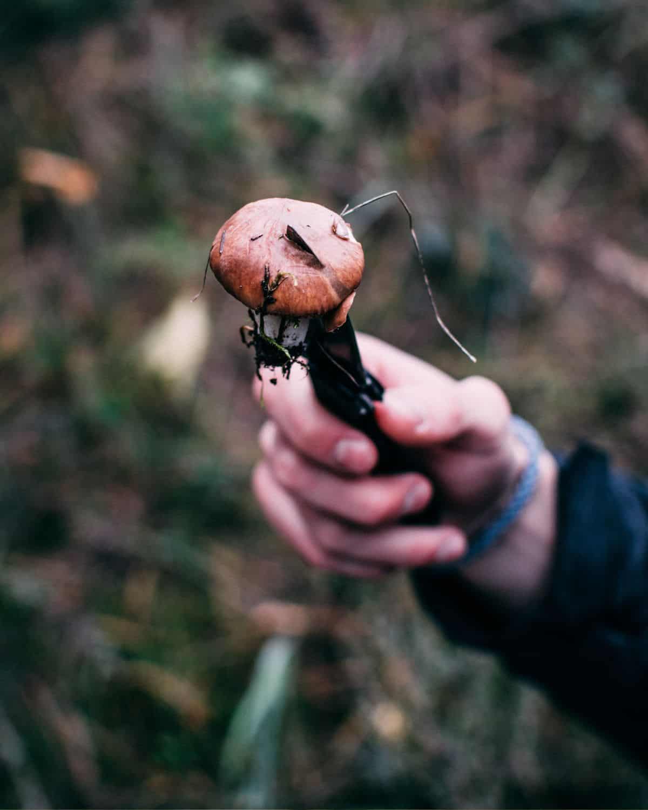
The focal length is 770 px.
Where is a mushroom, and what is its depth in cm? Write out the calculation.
Pixel: (287, 272)
Edges: (283, 199), (288, 371)
Size in pixels = sqrt((288 - 283)^2 + (371 - 199)^2) = 172 px
Real size: about 5.5 cm
Depth = focal length * real size / size in pixels = 770 * 5.5 / 172 = 24.6 cm
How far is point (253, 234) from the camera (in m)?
0.245
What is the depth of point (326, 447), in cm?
34.3
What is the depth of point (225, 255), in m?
0.247
